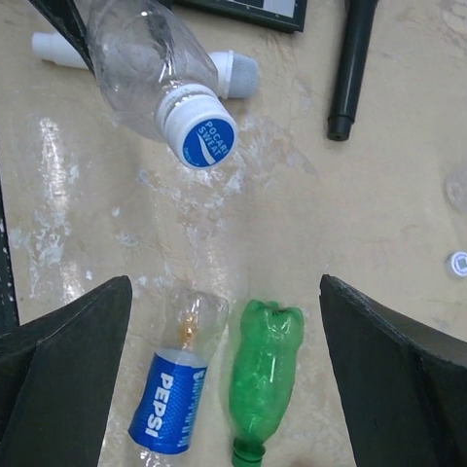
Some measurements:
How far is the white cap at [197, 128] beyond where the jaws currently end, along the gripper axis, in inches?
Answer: ~2.3 in.
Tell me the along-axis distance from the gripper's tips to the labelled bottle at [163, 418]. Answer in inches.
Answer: ~0.3 in.
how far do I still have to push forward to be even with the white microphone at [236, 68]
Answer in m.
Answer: ~0.306 m.
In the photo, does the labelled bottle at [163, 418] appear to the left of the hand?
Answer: Yes.
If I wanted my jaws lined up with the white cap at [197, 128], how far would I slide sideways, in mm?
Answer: Left by 12 mm.
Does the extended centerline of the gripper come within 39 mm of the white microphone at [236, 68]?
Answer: No.
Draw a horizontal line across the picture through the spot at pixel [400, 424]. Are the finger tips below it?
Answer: No.
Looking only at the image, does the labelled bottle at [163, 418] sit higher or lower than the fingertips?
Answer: Lower.
